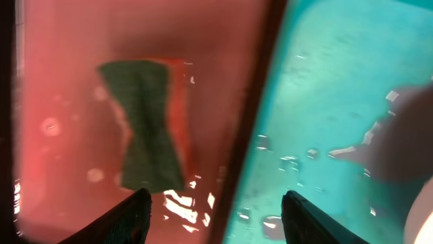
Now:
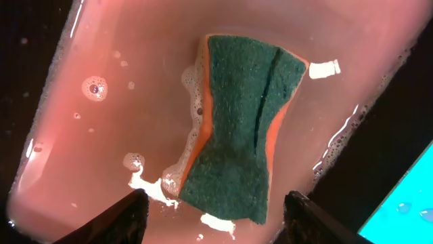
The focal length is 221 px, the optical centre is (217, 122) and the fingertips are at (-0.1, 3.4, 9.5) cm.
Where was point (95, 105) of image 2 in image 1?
[54, 138]
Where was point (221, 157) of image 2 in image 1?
[135, 149]
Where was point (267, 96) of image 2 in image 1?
[145, 97]
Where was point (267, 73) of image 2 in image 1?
[135, 81]
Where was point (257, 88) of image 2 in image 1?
[134, 93]
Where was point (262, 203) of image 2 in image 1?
[176, 175]
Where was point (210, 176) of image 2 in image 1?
[132, 165]
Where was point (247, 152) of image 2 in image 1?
[150, 140]
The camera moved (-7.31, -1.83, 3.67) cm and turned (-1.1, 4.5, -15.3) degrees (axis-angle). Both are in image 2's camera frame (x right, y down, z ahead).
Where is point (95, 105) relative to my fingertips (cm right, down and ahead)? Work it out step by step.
Match in image 1: (54, 138)
Lens distortion: small
With the camera's turn undone = (54, 138) rotated by (1.1, -4.5, 15.3) degrees = (28, 86)
Disparity in x = 28 − 95 = -67 px
Pixels from centre = 28 − 217 = -189 px
Depth = (focal length × move right − pixels from centre × move ahead) / disparity = (221 × (-7.31) − (-189) × 3.67) / (-67) = (-1615.51 − (-693.63)) / (-67) = -921.88 / (-67) = 13.8 cm
Right of the camera = (x − centre x) × depth / focal length = (95 − 217) × 13.8 / 221 = -7.6 cm
Down from the camera = (y − centre y) × depth / focal length = (105 − 122) × 13.8 / 221 = -1.1 cm
From the fingertips = (right, down, depth) − fingertips = (-7.6, -1.1, 13.8) − (-0.1, 3.4, 9.5) = (-7.5, -4.5, 4.3) cm
Between the fingers? no
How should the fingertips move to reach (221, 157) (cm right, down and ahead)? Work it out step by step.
Match in image 1: (135, 149)
Lens distortion: small
With the camera's turn undone = (135, 149) rotated by (1.1, -4.5, 15.3) degrees = (111, 120)
Disparity in x = 111 − 221 = -110 px
Pixels from centre = 111 − 217 = -106 px
Depth = (focal length × move right − pixels from centre × move ahead) / disparity = (221 × (-7.31) − (-106) × 3.67) / (-110) = (-1615.51 − (-389.02)) / (-110) = -1226.49 / (-110) = 11.1 cm
Right of the camera = (x − centre x) × depth / focal length = (221 − 217) × 11.1 / 221 = 0.2 cm
Down from the camera = (y − centre y) × depth / focal length = (157 − 122) × 11.1 / 221 = 1.8 cm
From the fingertips = (right, down, depth) − fingertips = (0.2, 1.8, 11.1) − (-0.1, 3.4, 9.5) = (0.3, -1.6, 1.6) cm
Between the fingers? no
